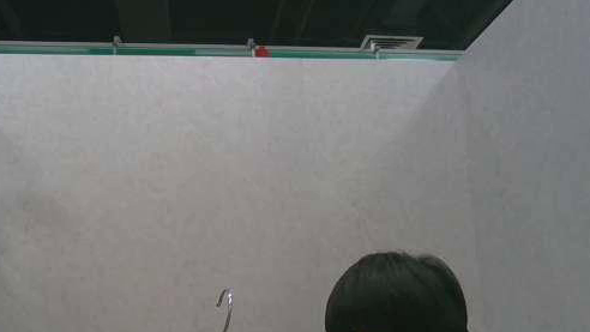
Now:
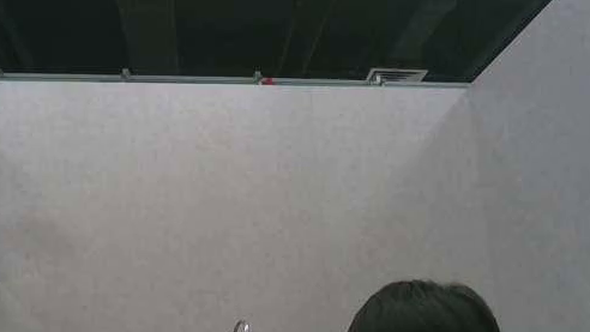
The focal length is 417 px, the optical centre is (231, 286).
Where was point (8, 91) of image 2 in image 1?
[1, 64]
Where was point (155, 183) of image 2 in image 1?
[148, 157]
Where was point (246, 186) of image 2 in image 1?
[238, 159]
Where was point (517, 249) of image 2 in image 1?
[500, 221]
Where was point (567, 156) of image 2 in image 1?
[549, 130]
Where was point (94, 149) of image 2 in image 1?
[88, 122]
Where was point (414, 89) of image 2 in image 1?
[406, 60]
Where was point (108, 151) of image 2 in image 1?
[102, 125]
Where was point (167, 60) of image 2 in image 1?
[159, 29]
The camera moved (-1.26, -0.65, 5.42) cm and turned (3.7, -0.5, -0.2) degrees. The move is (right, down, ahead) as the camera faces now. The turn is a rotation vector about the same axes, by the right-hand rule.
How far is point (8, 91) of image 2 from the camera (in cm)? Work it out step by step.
Same point in image 1: (1, 64)
Lens distortion: too large to triangulate
Depth by eye ≈ 142.3 cm
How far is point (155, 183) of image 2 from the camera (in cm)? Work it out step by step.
Same point in image 1: (148, 157)
Lens distortion: small
With the camera's turn undone = (148, 157) rotated by (-3.7, 0.5, 0.2) degrees = (154, 186)
Shift in y = 186 − 183 = 3 px, too small to triangulate
Depth by eye ≈ 142.3 cm
